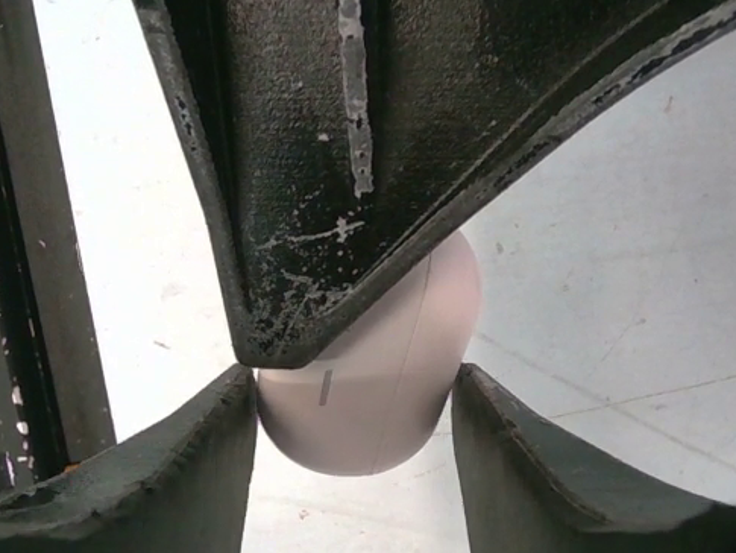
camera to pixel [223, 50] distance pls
8.3 centimeters
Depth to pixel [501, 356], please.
27.5 centimeters
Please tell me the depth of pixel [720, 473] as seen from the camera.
28.9 centimeters
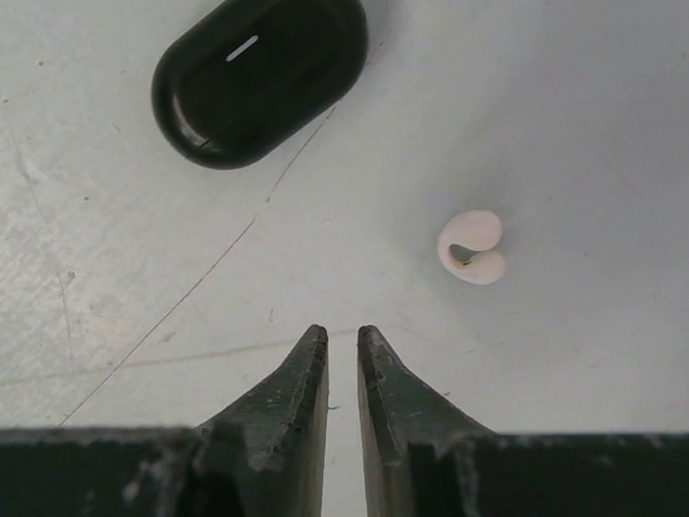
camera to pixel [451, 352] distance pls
21.2 centimeters
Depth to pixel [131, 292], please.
18.8 centimeters
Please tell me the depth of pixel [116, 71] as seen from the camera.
16.3 centimeters
